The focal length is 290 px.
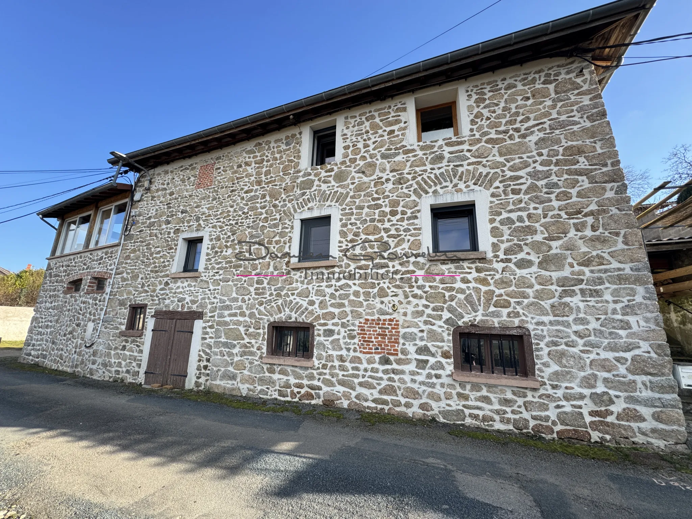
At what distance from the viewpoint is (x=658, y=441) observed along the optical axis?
3807 millimetres

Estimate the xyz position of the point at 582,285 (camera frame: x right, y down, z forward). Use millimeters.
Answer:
(3620, 400, 4453)

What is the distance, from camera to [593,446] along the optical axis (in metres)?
3.95

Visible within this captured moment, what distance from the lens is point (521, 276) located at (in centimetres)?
475

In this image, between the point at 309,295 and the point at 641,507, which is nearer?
the point at 641,507

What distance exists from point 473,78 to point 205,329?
795cm

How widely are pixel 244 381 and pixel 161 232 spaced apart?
5.06 m

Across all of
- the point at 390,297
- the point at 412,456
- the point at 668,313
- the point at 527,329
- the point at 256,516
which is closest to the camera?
the point at 256,516

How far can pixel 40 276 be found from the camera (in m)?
25.0

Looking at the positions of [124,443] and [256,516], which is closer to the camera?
[256,516]

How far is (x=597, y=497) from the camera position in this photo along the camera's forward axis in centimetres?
292

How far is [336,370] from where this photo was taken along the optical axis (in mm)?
5512

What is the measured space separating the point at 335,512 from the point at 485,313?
352 cm

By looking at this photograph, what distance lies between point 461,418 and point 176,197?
29.1ft

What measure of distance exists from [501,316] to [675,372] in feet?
7.87

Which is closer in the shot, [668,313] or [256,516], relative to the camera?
[256,516]

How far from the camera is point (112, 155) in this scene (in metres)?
8.84

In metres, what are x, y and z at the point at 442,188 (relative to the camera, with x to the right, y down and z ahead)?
(1.84, -1.35, 5.55)

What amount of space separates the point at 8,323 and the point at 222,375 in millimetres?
21450

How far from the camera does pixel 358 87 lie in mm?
6305

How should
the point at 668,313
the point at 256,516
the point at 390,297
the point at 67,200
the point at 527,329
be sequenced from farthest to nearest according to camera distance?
the point at 67,200 → the point at 668,313 → the point at 390,297 → the point at 527,329 → the point at 256,516

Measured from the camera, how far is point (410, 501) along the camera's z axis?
9.16 ft

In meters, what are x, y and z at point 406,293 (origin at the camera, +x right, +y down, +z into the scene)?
(1.10, 0.62, 5.32)
